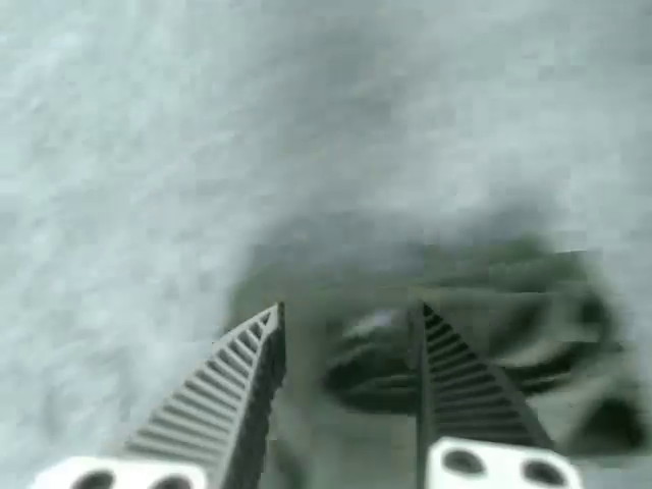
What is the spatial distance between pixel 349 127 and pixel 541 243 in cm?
10.6

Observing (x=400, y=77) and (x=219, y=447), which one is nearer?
(x=219, y=447)

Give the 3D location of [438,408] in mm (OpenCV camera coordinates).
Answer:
(22, 31, 88)

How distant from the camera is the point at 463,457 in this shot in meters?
0.075

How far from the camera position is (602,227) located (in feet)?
0.725

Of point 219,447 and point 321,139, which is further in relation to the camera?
point 321,139

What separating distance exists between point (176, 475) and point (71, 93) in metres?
0.185

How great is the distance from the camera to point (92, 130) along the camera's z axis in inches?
7.94

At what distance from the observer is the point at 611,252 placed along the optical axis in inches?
8.76

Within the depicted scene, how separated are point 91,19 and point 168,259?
108 millimetres

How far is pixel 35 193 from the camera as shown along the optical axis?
0.202 metres

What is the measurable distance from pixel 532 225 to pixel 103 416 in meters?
0.219

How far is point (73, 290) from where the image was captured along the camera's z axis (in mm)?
208

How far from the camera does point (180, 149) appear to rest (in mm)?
205

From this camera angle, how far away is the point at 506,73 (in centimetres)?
21.2

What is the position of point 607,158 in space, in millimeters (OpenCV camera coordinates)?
(134, -42, 218)

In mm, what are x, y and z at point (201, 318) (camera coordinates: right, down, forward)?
(-57, 33, 212)

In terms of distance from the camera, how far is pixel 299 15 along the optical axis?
0.668ft

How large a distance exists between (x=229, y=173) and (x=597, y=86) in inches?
6.90

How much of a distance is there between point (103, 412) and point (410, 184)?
0.177m

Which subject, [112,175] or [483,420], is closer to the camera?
[483,420]
